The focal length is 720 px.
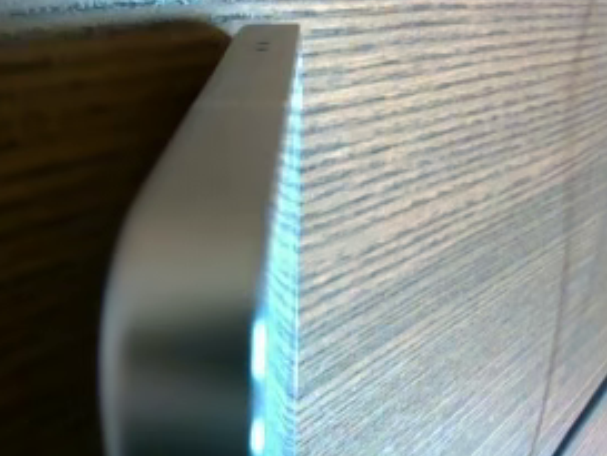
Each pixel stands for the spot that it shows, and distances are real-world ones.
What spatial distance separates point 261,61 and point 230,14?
0.041 feet

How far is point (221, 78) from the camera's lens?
77 mm

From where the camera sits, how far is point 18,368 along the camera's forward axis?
7.7cm

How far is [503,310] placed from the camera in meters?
0.212

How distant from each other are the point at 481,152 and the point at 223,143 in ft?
0.369

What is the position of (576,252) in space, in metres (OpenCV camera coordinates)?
(0.095, 0.009, 0.260)

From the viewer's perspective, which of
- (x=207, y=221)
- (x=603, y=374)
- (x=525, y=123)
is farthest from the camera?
(x=603, y=374)

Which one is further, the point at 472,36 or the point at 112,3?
the point at 472,36

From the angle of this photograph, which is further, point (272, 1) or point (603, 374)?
point (603, 374)

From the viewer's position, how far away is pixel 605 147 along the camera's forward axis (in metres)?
0.254

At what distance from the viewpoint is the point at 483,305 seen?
0.197 metres

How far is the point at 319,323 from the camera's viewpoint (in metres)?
0.128

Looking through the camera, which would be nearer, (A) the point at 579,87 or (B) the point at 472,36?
(B) the point at 472,36

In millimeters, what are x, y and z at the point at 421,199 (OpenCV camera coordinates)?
(23, -6, 148)

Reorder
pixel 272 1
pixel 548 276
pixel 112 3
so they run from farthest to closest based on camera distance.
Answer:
pixel 548 276
pixel 272 1
pixel 112 3

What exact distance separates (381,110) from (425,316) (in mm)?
58

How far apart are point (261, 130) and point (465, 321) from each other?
133 mm

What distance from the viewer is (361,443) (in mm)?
156

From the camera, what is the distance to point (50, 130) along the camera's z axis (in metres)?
0.074

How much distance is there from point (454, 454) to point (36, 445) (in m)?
0.156

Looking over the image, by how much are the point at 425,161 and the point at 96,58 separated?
83 mm

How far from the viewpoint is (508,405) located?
0.797 feet

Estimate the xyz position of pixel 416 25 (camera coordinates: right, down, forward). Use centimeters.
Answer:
(1.9, -3.5, 12.9)
